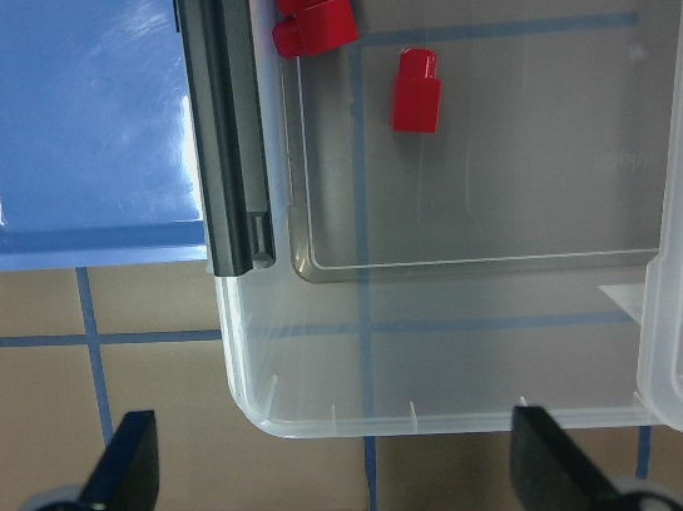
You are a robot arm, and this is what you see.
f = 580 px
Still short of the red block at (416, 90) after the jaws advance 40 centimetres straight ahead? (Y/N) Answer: N
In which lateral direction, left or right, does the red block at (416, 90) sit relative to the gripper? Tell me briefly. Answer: right
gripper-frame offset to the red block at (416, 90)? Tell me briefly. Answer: Move 7.6 centimetres right, 11.4 centimetres up and 25.7 centimetres forward.
